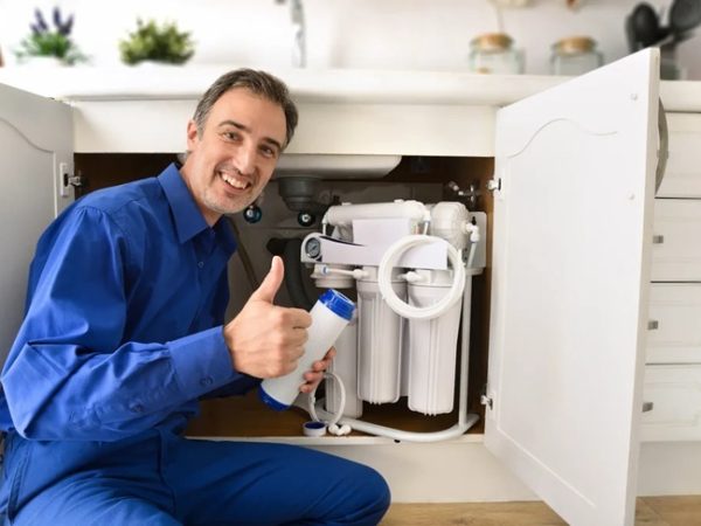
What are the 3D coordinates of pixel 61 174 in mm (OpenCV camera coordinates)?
(-541, -165, 1075)

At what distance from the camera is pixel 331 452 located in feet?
3.94

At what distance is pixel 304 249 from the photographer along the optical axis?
1.26 meters

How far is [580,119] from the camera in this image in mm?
836

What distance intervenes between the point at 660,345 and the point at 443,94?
0.68 meters

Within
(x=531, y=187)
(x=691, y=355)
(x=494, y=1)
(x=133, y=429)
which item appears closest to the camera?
(x=133, y=429)

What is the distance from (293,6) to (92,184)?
60 centimetres

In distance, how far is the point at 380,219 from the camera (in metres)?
1.14

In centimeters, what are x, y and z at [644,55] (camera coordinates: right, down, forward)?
(36, -25, 70)

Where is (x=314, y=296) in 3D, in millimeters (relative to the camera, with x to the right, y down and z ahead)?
(-94, 88, 1514)

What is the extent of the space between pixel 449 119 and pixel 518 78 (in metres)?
0.15

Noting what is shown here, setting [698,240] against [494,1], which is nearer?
[698,240]

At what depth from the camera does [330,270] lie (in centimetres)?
120

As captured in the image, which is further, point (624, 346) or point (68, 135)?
point (68, 135)

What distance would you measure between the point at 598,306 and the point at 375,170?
557mm

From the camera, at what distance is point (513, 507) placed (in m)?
1.20

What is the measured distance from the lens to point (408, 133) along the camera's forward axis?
44.6 inches

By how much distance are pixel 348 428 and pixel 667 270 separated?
28.5 inches

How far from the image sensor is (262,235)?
1.62 meters

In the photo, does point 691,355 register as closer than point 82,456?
No

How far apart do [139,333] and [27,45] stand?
76 cm

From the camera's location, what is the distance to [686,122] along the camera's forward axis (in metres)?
1.13

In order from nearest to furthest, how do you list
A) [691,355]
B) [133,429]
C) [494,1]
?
1. [133,429]
2. [691,355]
3. [494,1]
